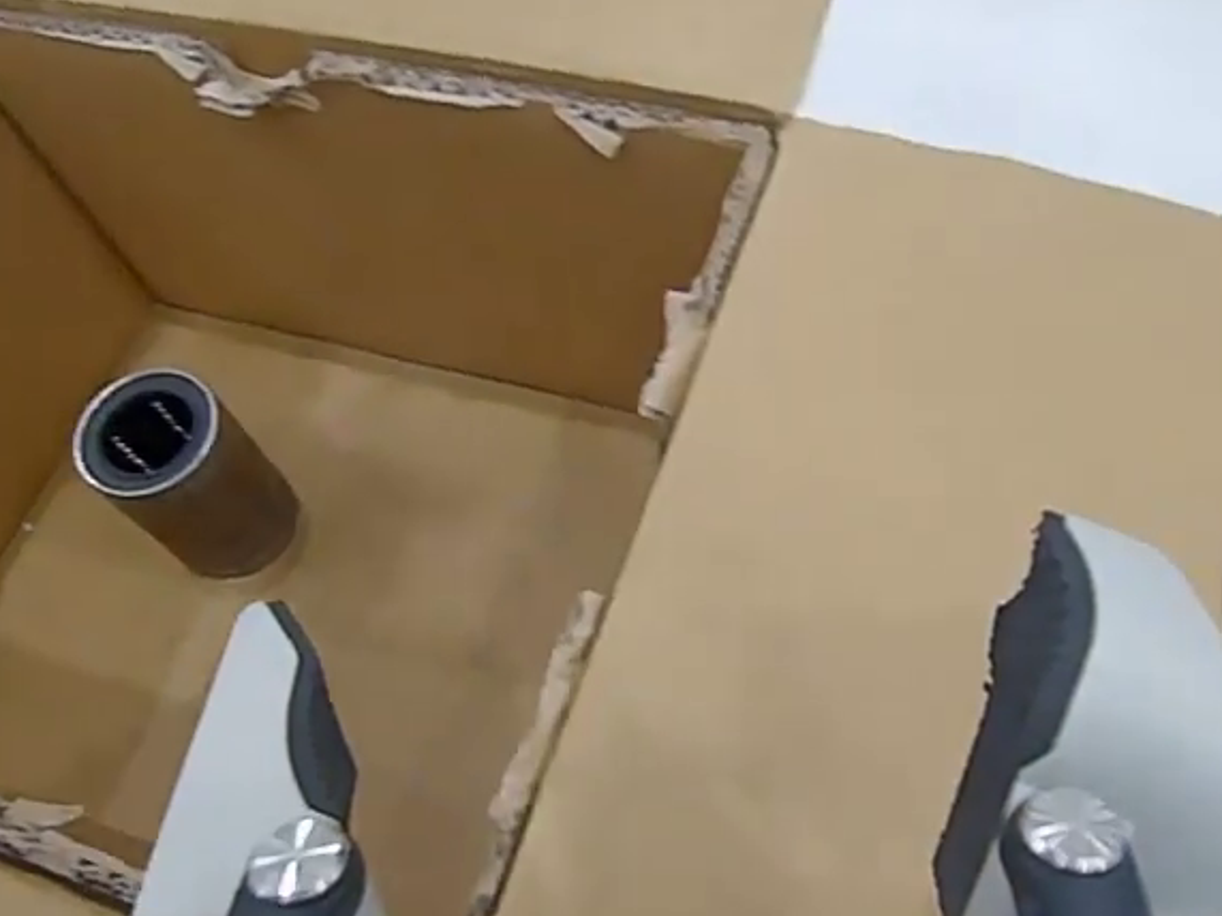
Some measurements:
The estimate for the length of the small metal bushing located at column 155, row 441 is 8.4 cm.
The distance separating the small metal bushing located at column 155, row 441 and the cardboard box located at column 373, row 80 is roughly 15.9 cm.
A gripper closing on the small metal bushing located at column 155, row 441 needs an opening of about 4.7 cm.
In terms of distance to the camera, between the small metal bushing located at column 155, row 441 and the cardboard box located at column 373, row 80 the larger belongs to the small metal bushing.
